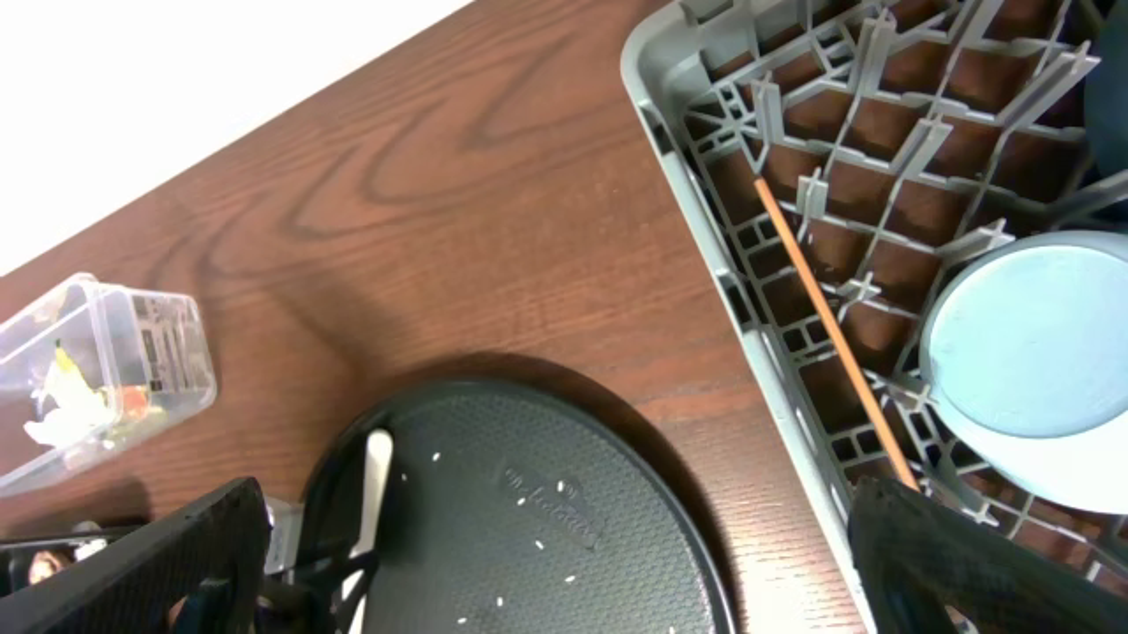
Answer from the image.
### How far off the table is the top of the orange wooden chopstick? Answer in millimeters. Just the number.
29

